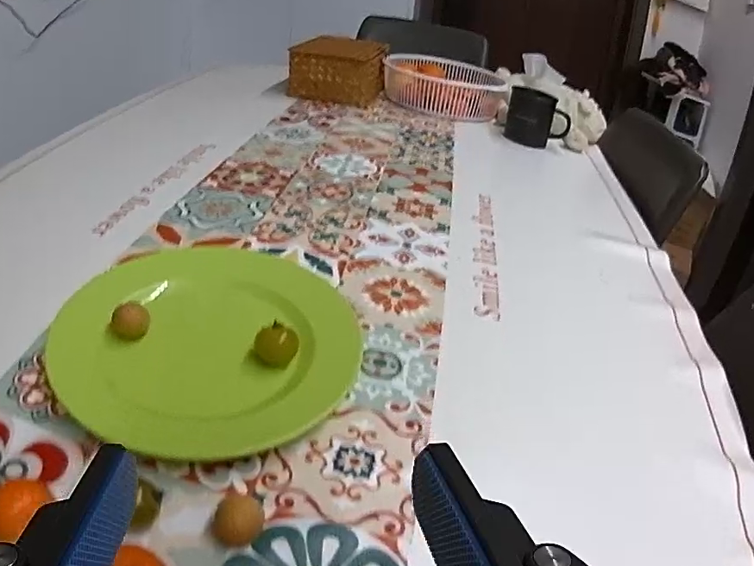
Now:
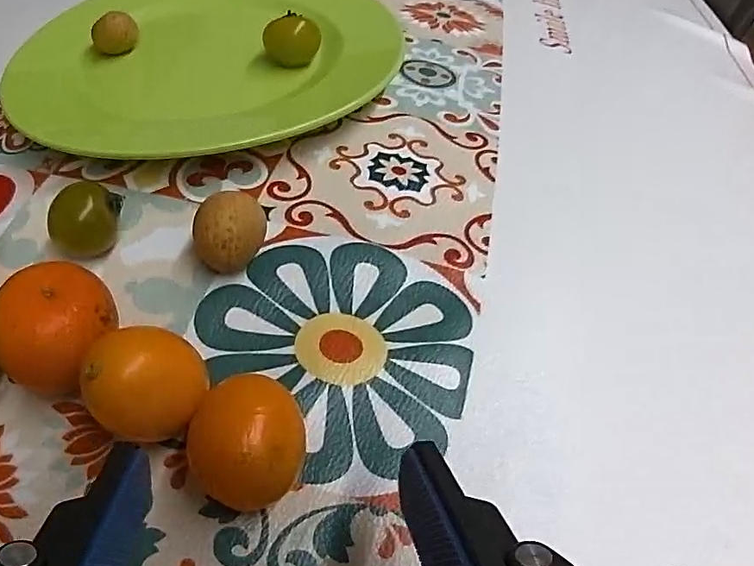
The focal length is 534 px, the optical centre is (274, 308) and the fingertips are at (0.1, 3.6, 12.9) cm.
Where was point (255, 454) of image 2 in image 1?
out of view
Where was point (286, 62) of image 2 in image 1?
[271, 361]
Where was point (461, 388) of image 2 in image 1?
out of view
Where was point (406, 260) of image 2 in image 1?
[358, 533]
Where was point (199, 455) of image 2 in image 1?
out of view
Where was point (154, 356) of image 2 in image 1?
out of view
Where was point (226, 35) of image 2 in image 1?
[222, 326]
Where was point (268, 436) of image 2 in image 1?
out of view
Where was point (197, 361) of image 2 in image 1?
out of view
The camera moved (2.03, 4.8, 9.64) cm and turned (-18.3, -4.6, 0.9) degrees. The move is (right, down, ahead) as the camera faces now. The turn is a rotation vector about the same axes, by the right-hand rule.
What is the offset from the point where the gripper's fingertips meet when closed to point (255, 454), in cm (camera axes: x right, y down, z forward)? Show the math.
Match in image 1: out of view, so can't triangulate
Depth by eye: about 12.4 cm
Right of the camera = (x - centre x) * depth / focal length = (255 - 274) * 12.4 / 534 = -0.4 cm
Down from the camera = (y - centre y) * depth / focal length = (454 - 308) * 12.4 / 534 = 3.4 cm
Offset = (right, down, depth) - fingertips = (-0.4, 3.4, 12.4) - (0.1, 3.6, 12.9) = (-0.5, -0.2, -0.5) cm
If I closed now, would that point be between the fingertips? yes
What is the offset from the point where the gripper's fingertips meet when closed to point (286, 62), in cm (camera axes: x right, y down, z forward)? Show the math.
Match in image 1: (271, 361)
Lens distortion: too large to triangulate
Depth by eye: about 25.0 cm
Right of the camera: about 0.6 cm
Down from the camera: about -12.5 cm
Offset = (right, down, depth) - fingertips = (0.6, -12.5, 25.0) - (0.1, 3.6, 12.9) = (0.5, -16.1, 12.1) cm
If I closed now, would that point be between the fingertips? no
